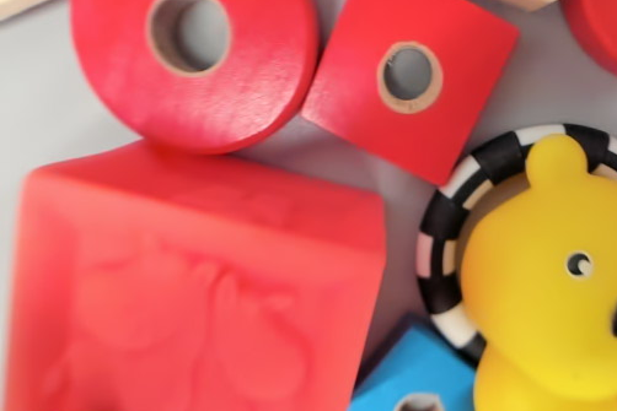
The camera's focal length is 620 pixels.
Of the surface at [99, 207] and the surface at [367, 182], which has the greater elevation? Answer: surface at [99, 207]
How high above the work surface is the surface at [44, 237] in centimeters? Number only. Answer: 5.4
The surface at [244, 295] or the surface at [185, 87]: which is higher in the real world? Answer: surface at [244, 295]
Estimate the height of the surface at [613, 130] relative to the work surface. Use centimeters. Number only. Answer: 0.0
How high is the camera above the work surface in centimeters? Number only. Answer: 14.6
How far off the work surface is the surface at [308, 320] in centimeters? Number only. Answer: 5.3
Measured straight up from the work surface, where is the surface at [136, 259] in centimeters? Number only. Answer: 5.3
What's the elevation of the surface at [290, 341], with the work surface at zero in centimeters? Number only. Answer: 5.3
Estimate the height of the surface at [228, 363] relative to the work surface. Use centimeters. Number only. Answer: 5.3
